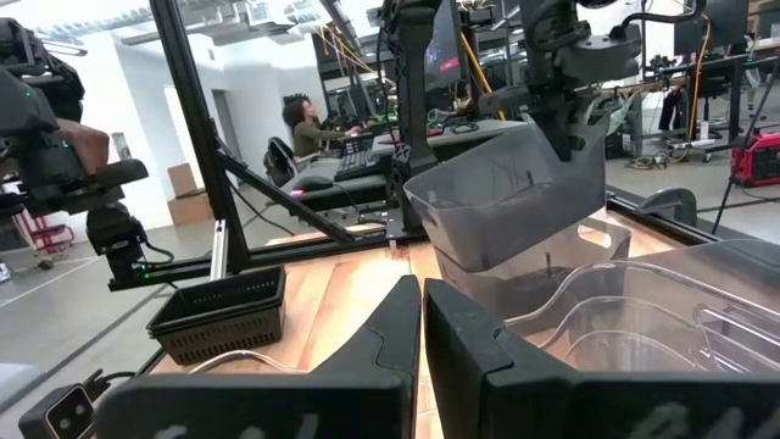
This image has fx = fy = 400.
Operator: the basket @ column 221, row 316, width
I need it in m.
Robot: Around 0.157 meters
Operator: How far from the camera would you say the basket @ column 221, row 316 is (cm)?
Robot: Around 47.4 centimeters
